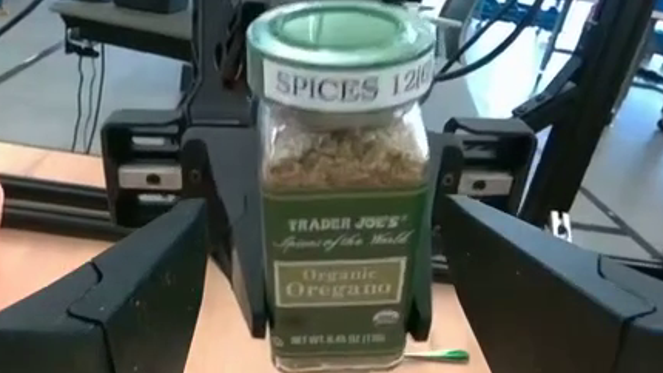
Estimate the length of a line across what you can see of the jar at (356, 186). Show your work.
Actual size ≈ 4.0 cm
Opposite edges: (259, 186), (429, 186)
Size in the image = 429 − 259 = 170 px
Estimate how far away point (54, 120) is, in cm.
268.8
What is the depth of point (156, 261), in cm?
7.5
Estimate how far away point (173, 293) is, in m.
0.082
